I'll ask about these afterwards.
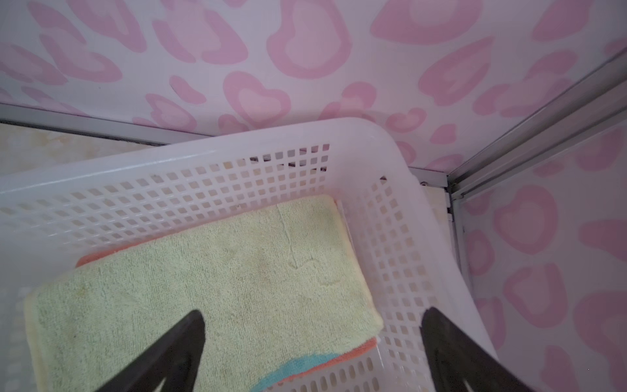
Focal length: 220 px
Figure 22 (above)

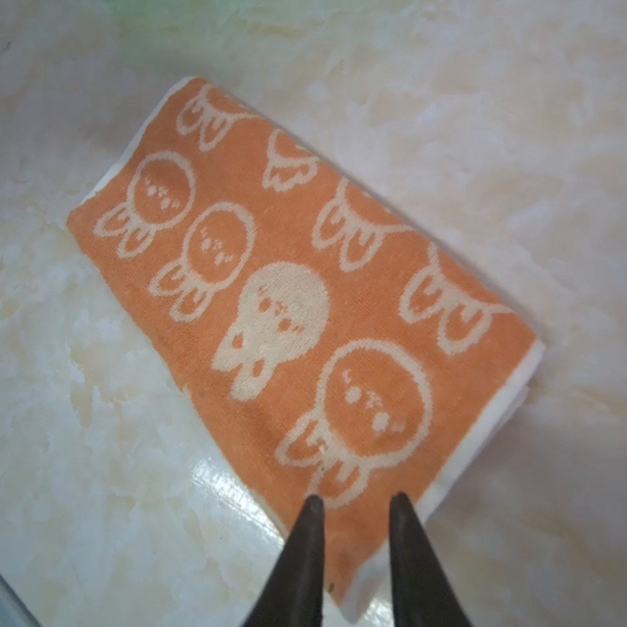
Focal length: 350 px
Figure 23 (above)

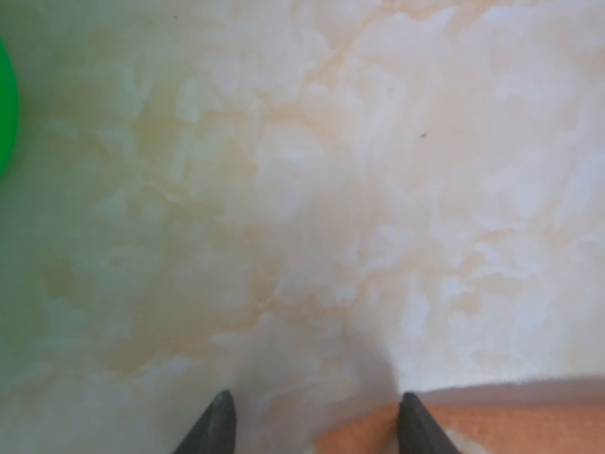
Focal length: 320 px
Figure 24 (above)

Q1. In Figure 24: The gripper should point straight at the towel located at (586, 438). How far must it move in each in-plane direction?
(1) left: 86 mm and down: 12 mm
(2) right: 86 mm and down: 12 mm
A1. (2)

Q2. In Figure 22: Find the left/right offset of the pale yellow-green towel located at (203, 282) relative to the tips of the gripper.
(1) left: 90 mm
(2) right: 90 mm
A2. (1)

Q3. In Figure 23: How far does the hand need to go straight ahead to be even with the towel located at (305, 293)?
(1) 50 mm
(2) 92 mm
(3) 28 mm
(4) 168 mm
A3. (2)

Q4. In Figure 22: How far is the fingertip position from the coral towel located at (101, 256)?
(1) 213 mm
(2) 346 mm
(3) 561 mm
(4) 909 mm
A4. (1)

